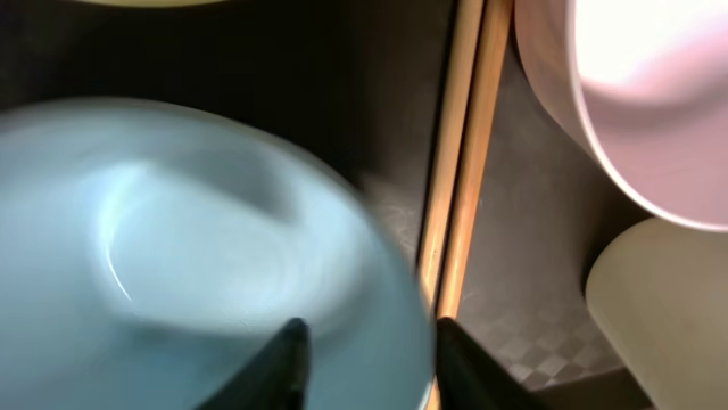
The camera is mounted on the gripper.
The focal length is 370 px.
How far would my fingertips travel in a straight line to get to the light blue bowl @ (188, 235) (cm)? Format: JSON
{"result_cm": 6.3}
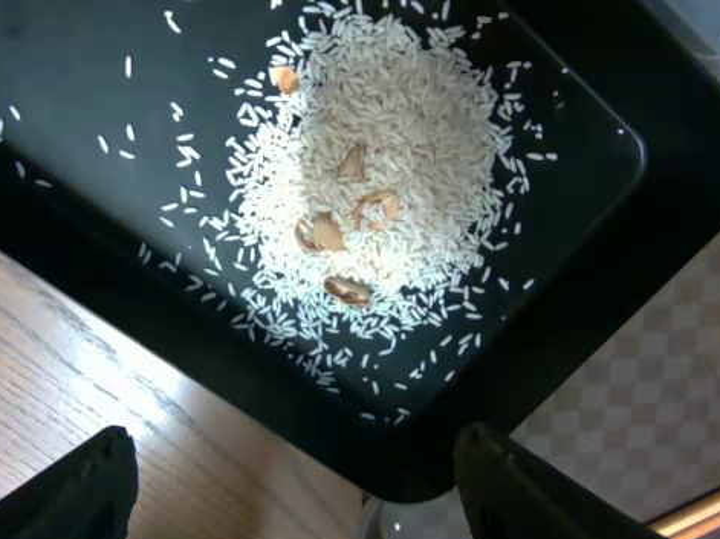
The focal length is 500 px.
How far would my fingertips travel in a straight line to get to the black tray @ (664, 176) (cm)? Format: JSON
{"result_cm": 19.2}
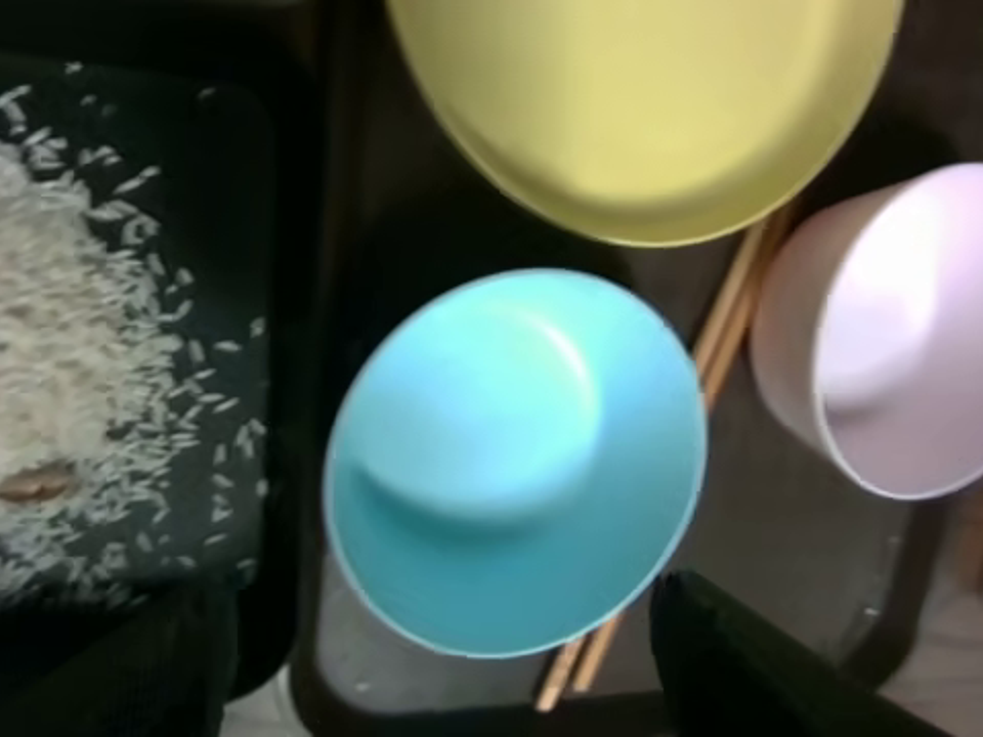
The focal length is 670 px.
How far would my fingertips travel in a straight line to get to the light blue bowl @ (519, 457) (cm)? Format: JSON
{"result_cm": 15.2}
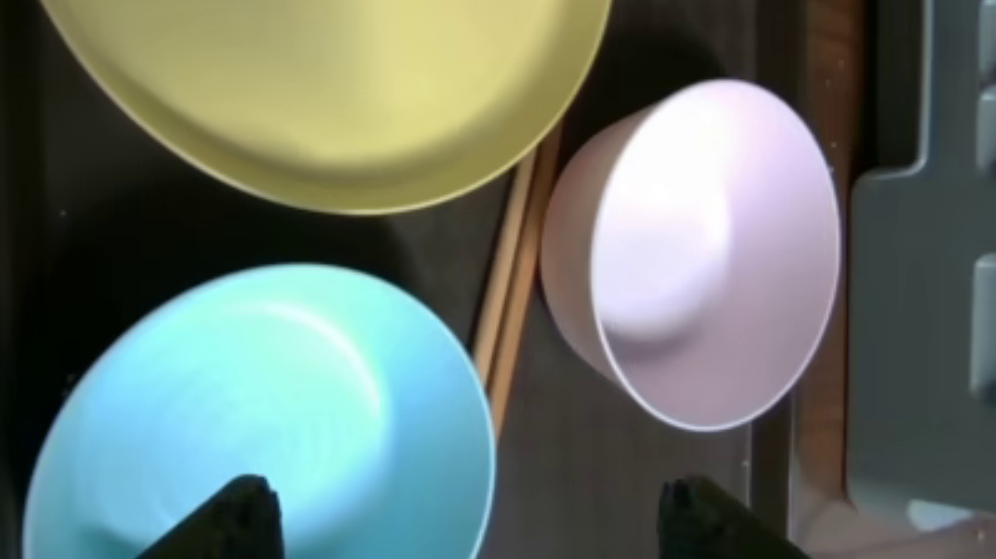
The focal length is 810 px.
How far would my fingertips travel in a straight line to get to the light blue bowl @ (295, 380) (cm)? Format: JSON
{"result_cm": 16.2}
